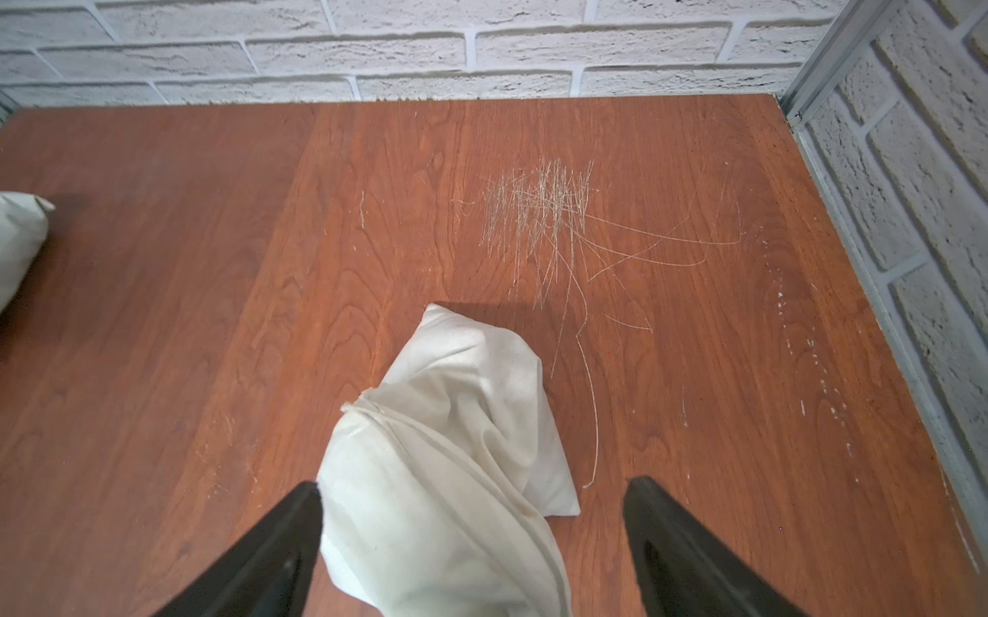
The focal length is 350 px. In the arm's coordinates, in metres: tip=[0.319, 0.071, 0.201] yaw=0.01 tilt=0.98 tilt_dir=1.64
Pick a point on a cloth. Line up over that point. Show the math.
Cloth: at (444, 472)
Where the gripper would land: (495, 507)
Gap right in the image ≈ -0.027 m
Gap up in the image ≈ 0.015 m
Image right, in the arm's axes = (cos(yaw), sin(yaw)) = (cos(0.01), sin(0.01)) = (1.000, 0.010)
Image up, in the arm's axes = (-sin(yaw), cos(yaw)) = (-0.010, 1.000)
Move = gap right × image right + gap up × image up = -0.027 × (1.000, 0.010) + 0.015 × (-0.010, 1.000) = (-0.027, 0.015) m
Target = tip + move = (0.319, 0.071) + (-0.027, 0.015) = (0.292, 0.086) m
Length of the move = √((-0.027)² + 0.015²) = 0.031 m
Lined up already (within 0.02 m)? 0.031 ≥ 0.02, so no
